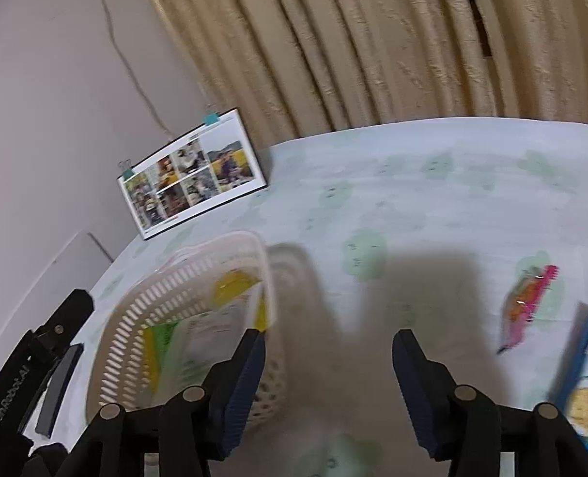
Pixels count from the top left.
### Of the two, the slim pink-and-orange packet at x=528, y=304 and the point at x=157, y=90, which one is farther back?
Farther: the point at x=157, y=90

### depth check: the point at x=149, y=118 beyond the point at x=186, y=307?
Yes.

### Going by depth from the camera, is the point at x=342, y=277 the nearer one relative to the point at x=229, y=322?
No.

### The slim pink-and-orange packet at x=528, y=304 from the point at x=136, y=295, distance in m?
~0.314 m

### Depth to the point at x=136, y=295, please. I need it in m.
Somewhere near 0.249 m.

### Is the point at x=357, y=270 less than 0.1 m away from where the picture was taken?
No.

